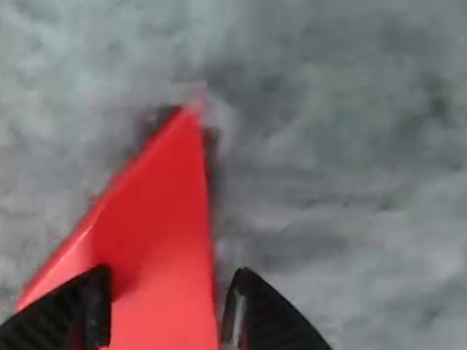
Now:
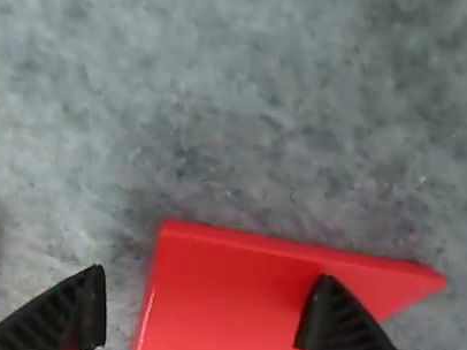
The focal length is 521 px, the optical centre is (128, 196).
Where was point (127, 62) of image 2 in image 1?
out of view
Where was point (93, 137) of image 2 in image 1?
out of view
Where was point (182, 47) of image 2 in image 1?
out of view
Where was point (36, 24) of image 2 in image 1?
out of view
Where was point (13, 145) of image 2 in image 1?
out of view
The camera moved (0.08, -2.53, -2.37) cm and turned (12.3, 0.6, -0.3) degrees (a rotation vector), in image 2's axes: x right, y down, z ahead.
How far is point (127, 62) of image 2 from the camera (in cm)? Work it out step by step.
In image 1: out of view, so can't triangulate
Depth: about 11.1 cm
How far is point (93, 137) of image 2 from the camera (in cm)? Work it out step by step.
In image 1: out of view, so can't triangulate
Depth: about 11.7 cm
